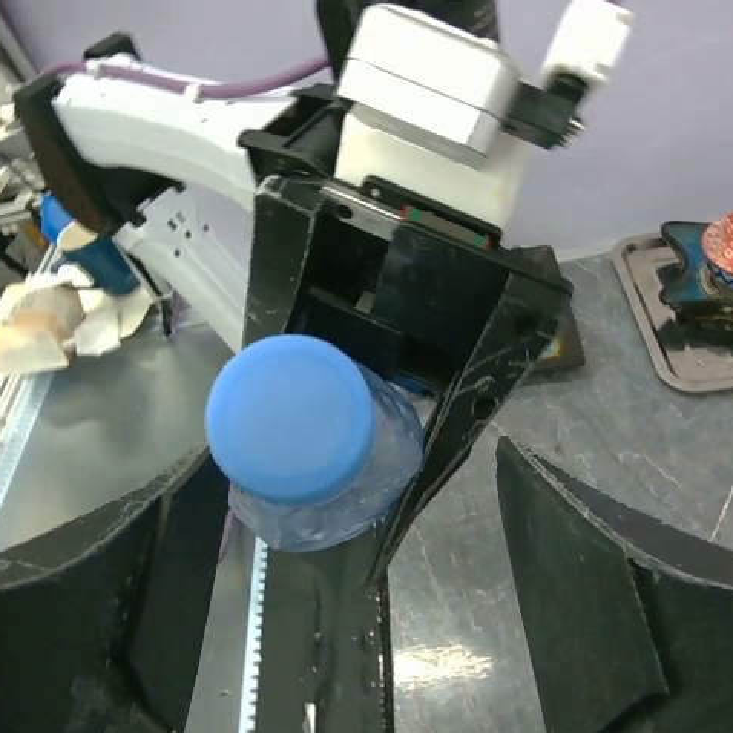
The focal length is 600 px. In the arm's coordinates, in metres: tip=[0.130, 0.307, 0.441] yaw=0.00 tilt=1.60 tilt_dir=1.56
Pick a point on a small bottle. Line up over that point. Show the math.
Small bottle: pixel (316, 440)
Where the gripper would land: (365, 452)
Error right in the image: about -0.002 m
Error up in the image: about -0.022 m
Image right, in the arm's axes = (cos(yaw), sin(yaw)) = (cos(0.00), sin(0.00)) = (1.000, 0.000)
Image up, in the arm's axes = (-sin(yaw), cos(yaw)) = (0.000, 1.000)
Move = error right * image right + error up * image up = -0.002 * (1.000, 0.000) + (-0.022) * (0.000, 1.000) = (-0.002, -0.022) m
Goal = tip + move = (0.130, 0.307) + (-0.002, -0.022) = (0.128, 0.285) m
Length of the move = sqrt((-0.002)^2 + (-0.022)^2) = 0.022 m
Lined up to begin with (within 0.02 m)? 0.022 >= 0.02, so no
